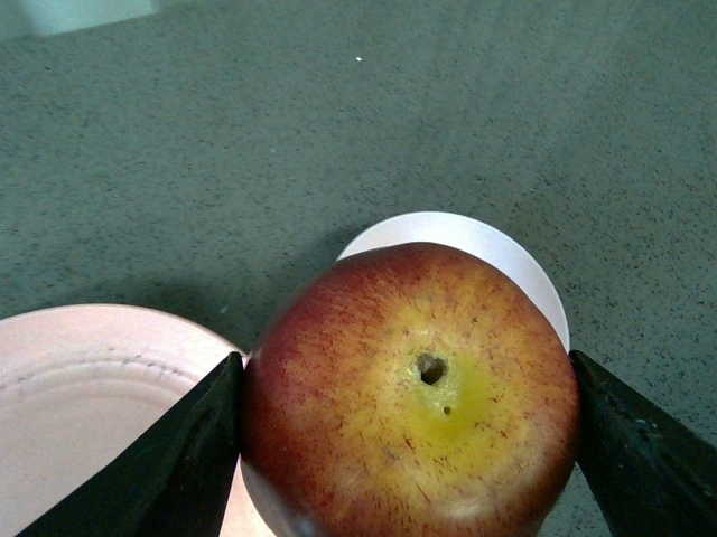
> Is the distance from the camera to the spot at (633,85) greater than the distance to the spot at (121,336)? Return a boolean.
true
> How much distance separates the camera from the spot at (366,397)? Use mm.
around 78 millimeters
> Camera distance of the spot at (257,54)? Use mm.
around 368 millimeters
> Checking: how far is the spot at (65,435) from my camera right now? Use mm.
around 211 millimeters
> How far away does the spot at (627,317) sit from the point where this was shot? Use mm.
around 281 millimeters
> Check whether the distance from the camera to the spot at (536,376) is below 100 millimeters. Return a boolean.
true
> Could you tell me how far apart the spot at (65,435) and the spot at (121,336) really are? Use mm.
around 52 millimeters
